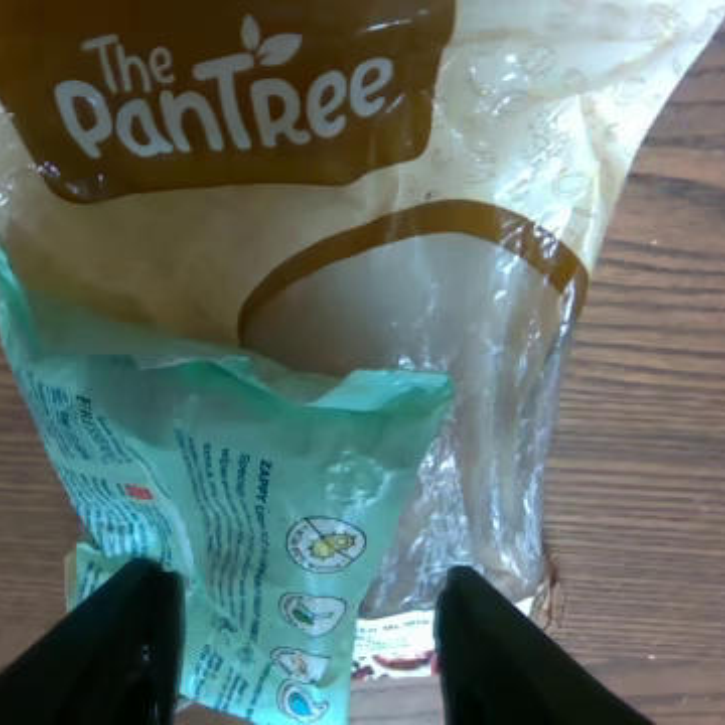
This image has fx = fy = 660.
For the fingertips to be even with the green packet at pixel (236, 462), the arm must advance 1cm.
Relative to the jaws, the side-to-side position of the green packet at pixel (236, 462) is 1cm to the left.
